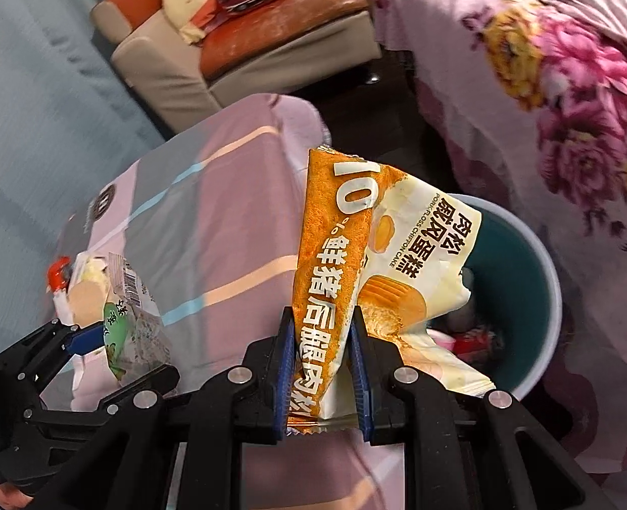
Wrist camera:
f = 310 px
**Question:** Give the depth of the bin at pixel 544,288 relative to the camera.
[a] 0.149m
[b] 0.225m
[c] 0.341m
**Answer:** [b]

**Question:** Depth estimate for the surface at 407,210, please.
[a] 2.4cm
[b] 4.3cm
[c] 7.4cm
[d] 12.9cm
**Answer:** [d]

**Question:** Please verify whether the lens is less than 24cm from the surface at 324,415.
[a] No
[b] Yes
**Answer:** [b]

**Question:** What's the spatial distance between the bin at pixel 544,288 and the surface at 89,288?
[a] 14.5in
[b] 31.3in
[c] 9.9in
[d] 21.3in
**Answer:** [d]

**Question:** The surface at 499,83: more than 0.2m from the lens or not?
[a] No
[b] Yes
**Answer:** [b]

